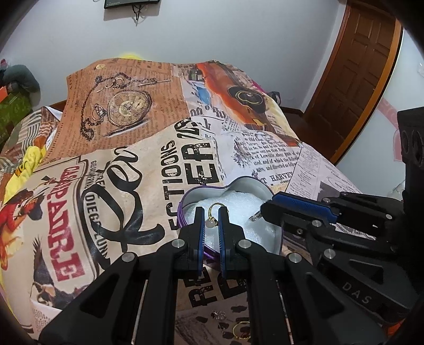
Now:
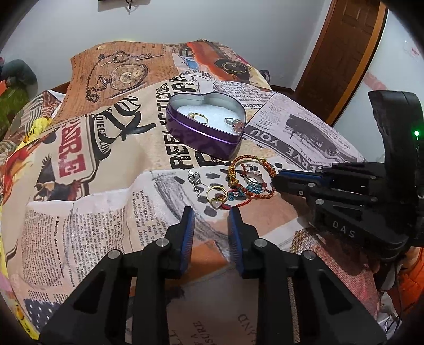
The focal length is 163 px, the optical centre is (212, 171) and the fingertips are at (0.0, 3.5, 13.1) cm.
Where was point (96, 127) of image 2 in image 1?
[87, 213]
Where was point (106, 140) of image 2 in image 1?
[103, 233]
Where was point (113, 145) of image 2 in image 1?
[112, 247]
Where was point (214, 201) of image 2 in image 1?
[241, 337]
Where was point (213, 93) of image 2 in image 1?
[238, 180]
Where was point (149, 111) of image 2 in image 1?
[153, 200]
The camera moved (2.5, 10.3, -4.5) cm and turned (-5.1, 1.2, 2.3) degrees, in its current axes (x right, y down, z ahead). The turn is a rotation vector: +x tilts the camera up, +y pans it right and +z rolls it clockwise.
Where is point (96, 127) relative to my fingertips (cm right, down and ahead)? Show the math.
Same point in image 1: (87, 213)
Lens distortion: too large to triangulate
Depth ≈ 18.5 cm
Right of the camera ≈ -16.7 cm
Down from the camera ≈ -6.2 cm
From the fingertips = (right, down, depth) − fingertips = (-16.7, -6.2, 18.5) − (0.0, 3.5, 13.1) = (-16.7, -9.7, 5.4) cm
Between the fingers? no
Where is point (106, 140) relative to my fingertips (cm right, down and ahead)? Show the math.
Same point in image 1: (103, 233)
Lens distortion: too large to triangulate
Depth ≈ 18.9 cm
Right of the camera ≈ -14.7 cm
Down from the camera ≈ -4.2 cm
From the fingertips = (right, down, depth) − fingertips = (-14.7, -4.2, 18.9) − (0.0, 3.5, 13.1) = (-14.7, -7.7, 5.8) cm
Between the fingers? no
